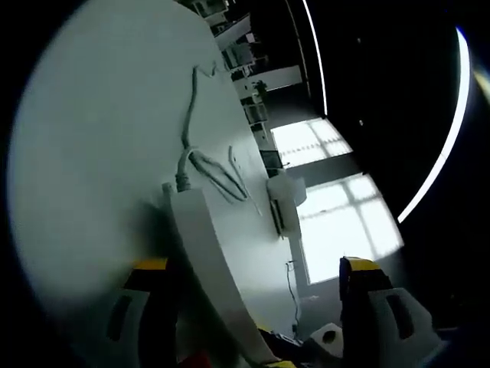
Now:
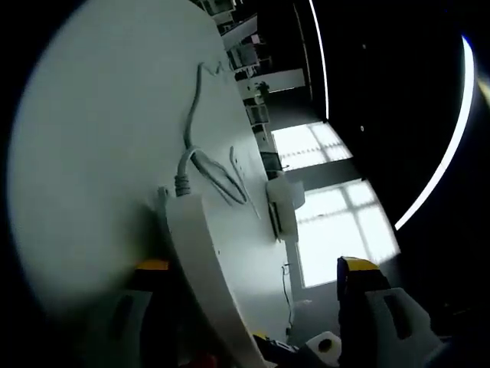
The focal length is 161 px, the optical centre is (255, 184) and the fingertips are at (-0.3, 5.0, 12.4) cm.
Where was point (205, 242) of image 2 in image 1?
[210, 236]
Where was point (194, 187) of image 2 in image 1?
[194, 183]
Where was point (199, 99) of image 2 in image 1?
[195, 100]
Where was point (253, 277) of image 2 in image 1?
[257, 275]
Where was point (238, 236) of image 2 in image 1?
[240, 234]
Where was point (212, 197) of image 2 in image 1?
[212, 195]
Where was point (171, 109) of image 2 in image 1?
[168, 111]
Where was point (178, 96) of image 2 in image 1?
[175, 100]
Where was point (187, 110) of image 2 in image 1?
[184, 111]
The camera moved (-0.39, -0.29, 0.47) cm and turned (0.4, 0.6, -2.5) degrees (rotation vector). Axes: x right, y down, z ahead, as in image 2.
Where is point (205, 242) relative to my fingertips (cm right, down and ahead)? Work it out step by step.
In image 1: (210, 236)
Lens distortion: small
With the camera's turn undone = (210, 236) rotated by (-0.4, -0.6, 2.5) degrees = (206, 235)
Disparity in y = 235 - 242 = -7 px, too small to triangulate
Depth ≈ 8.8 cm
Right of the camera ≈ -3.0 cm
Down from the camera ≈ 3.4 cm
From the fingertips = (right, down, depth) - fingertips = (-3.0, 3.4, 8.8) - (-0.3, 5.0, 12.4) = (-2.7, -1.6, -3.6) cm
Between the fingers? maybe
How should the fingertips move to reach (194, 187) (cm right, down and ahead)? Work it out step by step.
In image 1: (194, 183)
Lens distortion: small
With the camera's turn undone = (194, 183) rotated by (-0.4, -0.6, 2.5) degrees = (192, 181)
Disparity in y = 181 - 187 = -6 px, too small to triangulate
Depth ≈ 18.3 cm
Right of the camera ≈ -7.4 cm
Down from the camera ≈ 0.4 cm
From the fingertips = (right, down, depth) - fingertips = (-7.4, 0.4, 18.3) - (-0.3, 5.0, 12.4) = (-7.1, -4.6, 5.9) cm
Between the fingers? no
